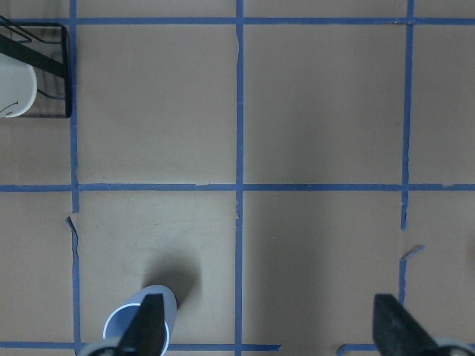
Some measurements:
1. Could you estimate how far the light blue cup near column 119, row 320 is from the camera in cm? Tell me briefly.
Around 43.7 centimeters.
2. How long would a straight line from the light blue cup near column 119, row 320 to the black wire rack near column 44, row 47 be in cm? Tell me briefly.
About 38.8 centimeters, straight-line.
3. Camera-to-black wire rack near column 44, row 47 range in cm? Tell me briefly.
48.3 centimeters from the camera.
